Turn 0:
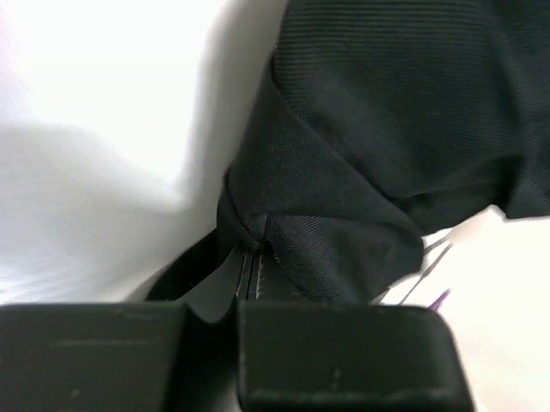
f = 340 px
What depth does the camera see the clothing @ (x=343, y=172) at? 12.9 cm
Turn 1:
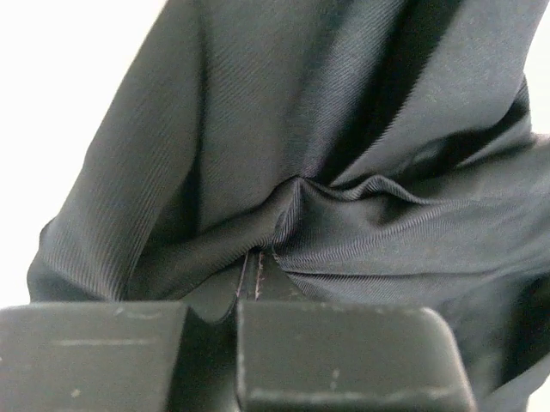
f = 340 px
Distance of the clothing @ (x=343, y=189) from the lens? 14.0 cm
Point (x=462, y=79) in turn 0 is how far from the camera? 12.0 cm
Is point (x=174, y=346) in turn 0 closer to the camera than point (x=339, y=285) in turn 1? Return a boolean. true
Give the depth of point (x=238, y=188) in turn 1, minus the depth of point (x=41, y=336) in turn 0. 8.7 cm
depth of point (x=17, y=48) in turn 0 7.5 cm
